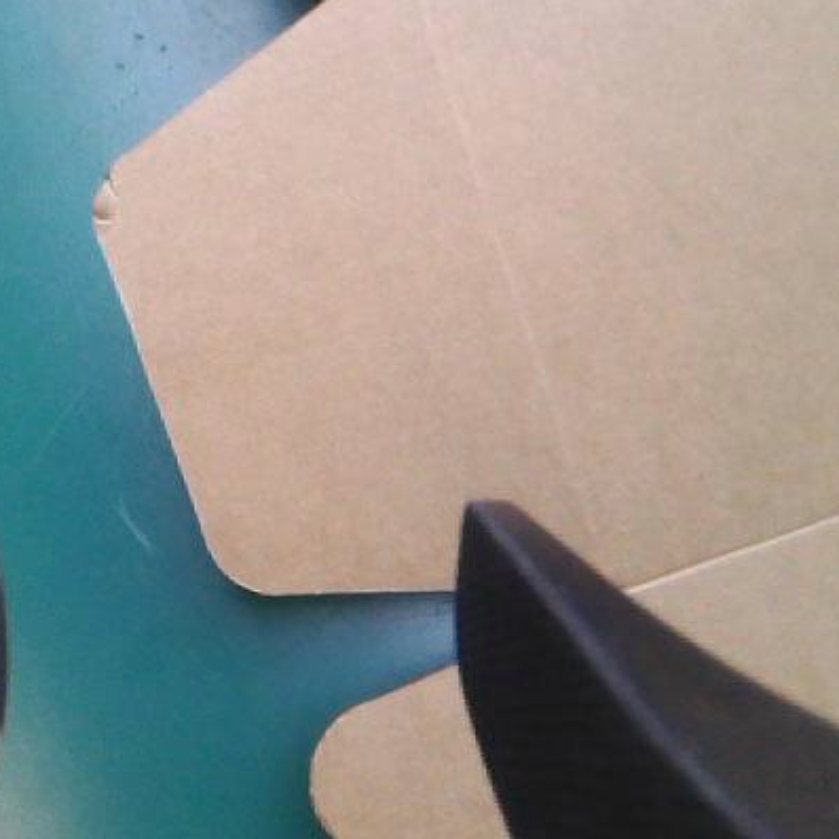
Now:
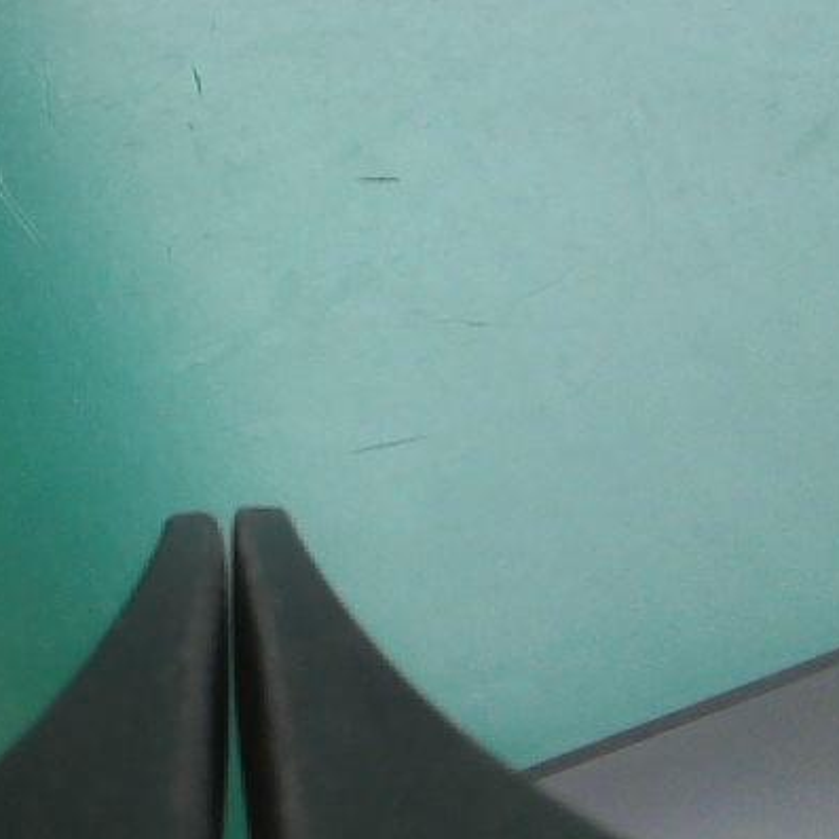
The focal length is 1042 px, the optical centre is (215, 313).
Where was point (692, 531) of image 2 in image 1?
hidden
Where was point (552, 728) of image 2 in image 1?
out of view
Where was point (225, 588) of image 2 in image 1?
on the gripper
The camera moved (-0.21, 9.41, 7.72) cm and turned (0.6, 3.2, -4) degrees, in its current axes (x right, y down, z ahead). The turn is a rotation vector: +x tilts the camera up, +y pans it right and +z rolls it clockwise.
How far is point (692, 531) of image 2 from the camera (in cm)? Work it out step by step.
In image 1: hidden, so can't triangulate
Estimated depth ≈ 22.1 cm
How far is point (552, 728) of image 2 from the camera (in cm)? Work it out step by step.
In image 1: out of view, so can't triangulate
Estimated depth ≈ 21.0 cm
